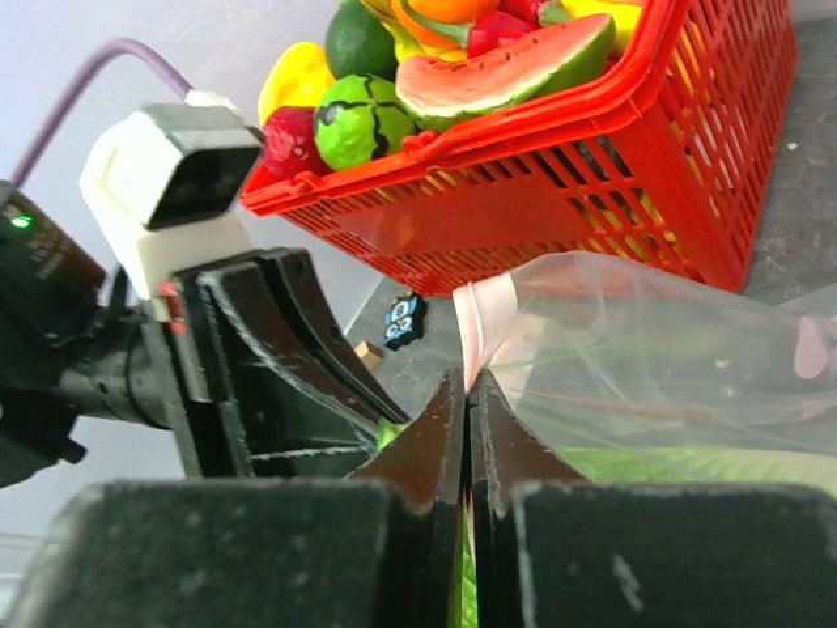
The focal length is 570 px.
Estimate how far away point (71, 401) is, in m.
0.262
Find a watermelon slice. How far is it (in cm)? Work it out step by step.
Position in the image: (447, 92)
Edge pixels: (401, 100), (610, 51)
Span in pixels = √((610 − 401)² + (100 − 51)²) = 215 px
True span ≈ 13.0 cm
Distance = focal length × true span / span in pixels = 570 × 13.0 / 215 = 34.5 cm
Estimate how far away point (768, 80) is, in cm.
43.1
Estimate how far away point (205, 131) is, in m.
0.201
